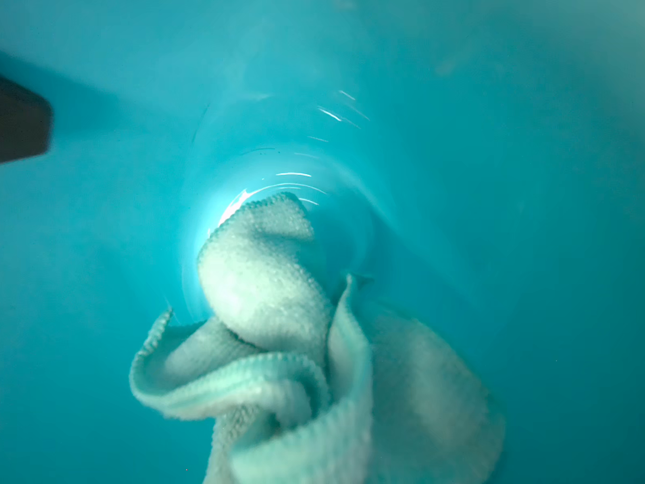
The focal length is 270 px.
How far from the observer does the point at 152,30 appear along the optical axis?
0.204ft

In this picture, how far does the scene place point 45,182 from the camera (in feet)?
0.24

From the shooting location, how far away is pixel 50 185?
0.07 meters

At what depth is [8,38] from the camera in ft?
0.17

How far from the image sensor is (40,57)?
0.06m

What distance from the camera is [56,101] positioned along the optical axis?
6.2 centimetres

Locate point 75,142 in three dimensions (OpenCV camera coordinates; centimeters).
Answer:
(-6.9, -2.6, 7.0)

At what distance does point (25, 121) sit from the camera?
56 millimetres

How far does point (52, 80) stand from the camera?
0.197 ft

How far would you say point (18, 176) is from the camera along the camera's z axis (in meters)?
0.07
